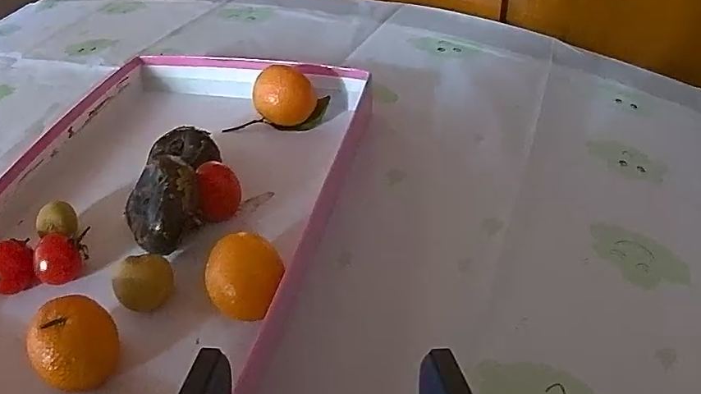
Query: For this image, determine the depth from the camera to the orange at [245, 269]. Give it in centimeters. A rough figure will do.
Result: 20 centimeters
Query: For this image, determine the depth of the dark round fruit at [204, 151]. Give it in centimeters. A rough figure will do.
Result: 27 centimeters
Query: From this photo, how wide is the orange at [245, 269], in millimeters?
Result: 31 millimeters
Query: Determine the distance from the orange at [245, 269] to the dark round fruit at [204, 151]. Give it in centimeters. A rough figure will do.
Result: 9 centimeters
